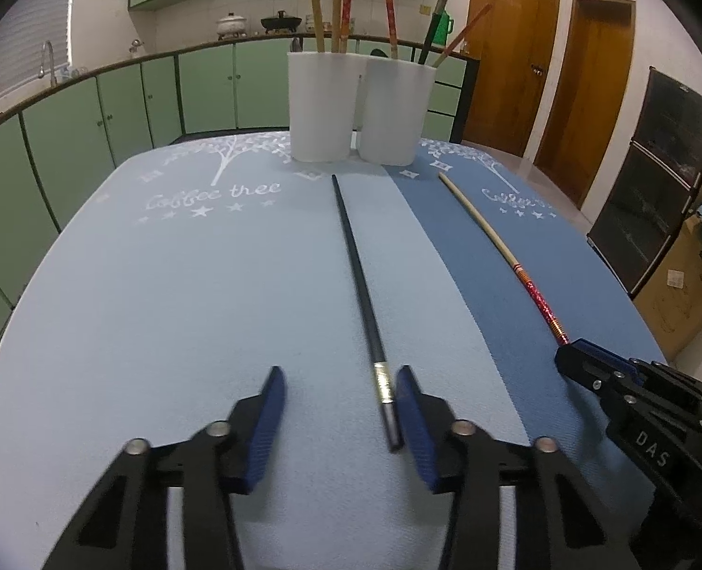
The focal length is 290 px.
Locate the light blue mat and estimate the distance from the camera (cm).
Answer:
(174, 284), 15.8 cm

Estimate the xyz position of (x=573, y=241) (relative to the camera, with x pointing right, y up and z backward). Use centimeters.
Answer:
(25.0, 5.1, -25.5)

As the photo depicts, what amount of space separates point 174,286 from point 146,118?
1.970 metres

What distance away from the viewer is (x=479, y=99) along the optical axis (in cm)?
207.3

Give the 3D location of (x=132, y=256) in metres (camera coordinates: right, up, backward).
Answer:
(-0.162, 0.023, -0.171)

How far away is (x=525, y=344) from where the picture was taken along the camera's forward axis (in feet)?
0.500

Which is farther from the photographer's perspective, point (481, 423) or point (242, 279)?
point (242, 279)

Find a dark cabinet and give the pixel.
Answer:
(662, 183)

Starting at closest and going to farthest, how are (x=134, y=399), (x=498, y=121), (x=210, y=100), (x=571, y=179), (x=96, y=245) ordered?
(x=134, y=399) < (x=96, y=245) < (x=210, y=100) < (x=571, y=179) < (x=498, y=121)

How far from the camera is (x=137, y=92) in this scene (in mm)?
1109

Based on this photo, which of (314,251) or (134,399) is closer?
(134,399)

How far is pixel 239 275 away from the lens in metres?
0.168

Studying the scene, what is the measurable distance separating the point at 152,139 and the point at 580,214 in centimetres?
312.6

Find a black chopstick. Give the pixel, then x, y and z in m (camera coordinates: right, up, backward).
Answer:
[362, 284], at (0.007, 0.001, -0.168)

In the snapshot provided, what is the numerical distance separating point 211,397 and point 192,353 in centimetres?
2.7

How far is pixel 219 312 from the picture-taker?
0.148 meters

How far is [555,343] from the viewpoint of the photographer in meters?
0.154

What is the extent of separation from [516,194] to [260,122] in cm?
206.8

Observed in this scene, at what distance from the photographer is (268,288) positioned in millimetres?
163

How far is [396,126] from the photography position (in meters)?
0.274
